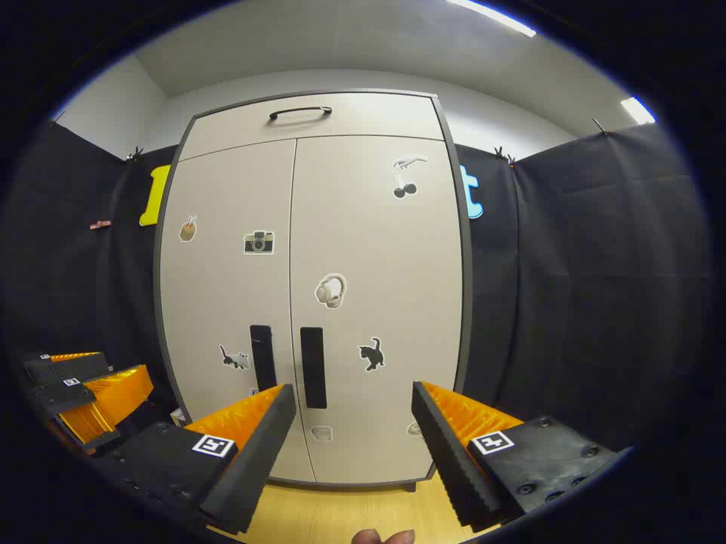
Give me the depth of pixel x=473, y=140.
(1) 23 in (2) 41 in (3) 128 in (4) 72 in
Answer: (2)
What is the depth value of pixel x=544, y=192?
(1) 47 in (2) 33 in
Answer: (2)
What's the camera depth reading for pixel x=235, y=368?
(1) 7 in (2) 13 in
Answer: (2)
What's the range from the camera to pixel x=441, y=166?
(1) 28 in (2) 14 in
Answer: (2)
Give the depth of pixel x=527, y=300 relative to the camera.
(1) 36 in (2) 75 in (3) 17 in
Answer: (1)
